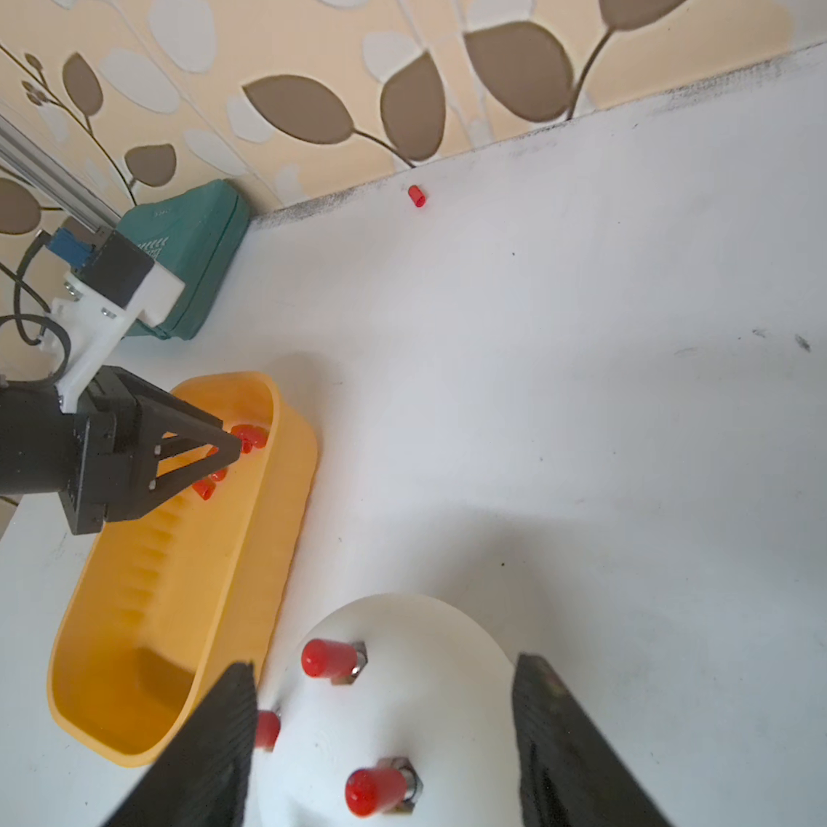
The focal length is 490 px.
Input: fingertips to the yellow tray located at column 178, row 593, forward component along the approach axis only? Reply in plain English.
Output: The approach-axis offset between the TCP and the yellow tray located at column 178, row 593 is 24.3 cm.
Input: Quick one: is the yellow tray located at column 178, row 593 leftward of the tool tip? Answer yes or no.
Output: yes
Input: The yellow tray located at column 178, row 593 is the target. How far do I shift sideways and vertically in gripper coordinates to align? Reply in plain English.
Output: The sideways and vertical offset from the gripper's axis to the yellow tray located at column 178, row 593 is 17.1 cm to the left and 22.4 cm down.
